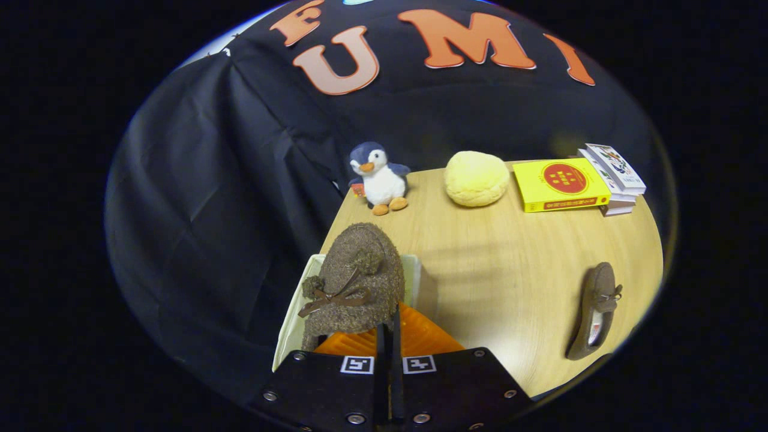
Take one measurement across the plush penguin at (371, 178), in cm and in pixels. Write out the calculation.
True span ≈ 15.1 cm
Edge pixels: (354, 178), (404, 178)
Apparent span = 404 - 354 = 50 px
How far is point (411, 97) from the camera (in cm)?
52.3
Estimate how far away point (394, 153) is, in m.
0.757
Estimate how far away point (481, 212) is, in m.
0.466
